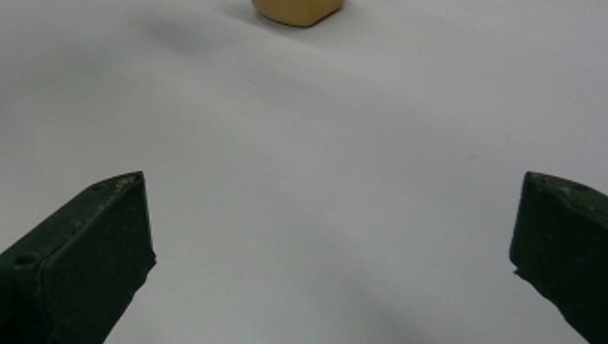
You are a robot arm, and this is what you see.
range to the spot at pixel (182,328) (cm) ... 15.7
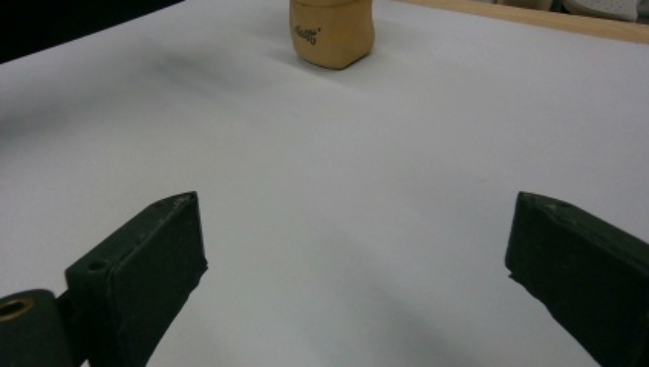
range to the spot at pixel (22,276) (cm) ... 19.3
